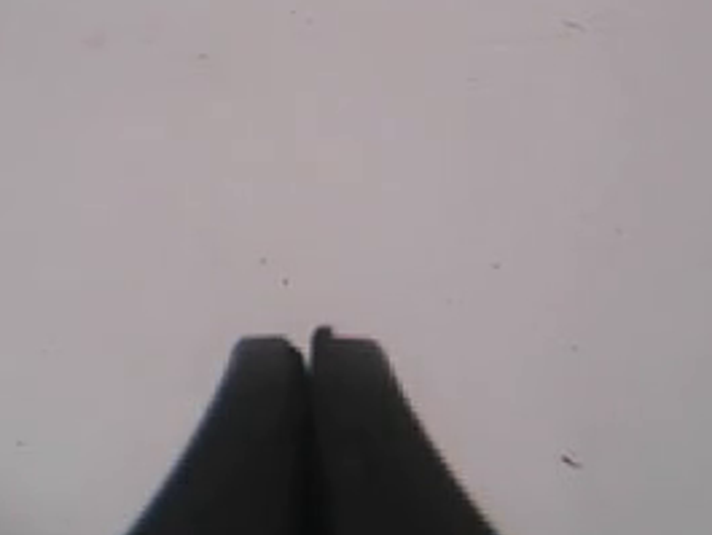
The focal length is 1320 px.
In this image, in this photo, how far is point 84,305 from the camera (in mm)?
284

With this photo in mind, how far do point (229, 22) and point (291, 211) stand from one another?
2.58 inches

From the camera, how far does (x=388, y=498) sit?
89 mm

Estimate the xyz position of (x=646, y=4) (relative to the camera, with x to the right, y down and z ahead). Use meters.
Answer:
(0.075, -0.068, 0.341)

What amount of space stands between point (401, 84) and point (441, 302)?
65 mm

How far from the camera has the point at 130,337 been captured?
0.915ft

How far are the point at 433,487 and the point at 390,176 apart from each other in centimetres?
21.8

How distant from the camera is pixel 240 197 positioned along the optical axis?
11.89 inches

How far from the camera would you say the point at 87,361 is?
27.5cm

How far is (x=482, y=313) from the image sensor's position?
28.3 cm

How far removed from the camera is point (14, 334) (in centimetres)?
27.9

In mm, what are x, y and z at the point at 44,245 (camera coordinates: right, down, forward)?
(-69, -5, 293)

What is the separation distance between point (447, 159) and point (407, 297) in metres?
0.04

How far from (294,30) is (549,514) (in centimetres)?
14.2

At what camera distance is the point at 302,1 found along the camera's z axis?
34.2 centimetres

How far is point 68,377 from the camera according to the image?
273mm

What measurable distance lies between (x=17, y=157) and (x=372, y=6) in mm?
100

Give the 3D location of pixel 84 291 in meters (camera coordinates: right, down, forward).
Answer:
(-0.058, 0.005, 0.286)
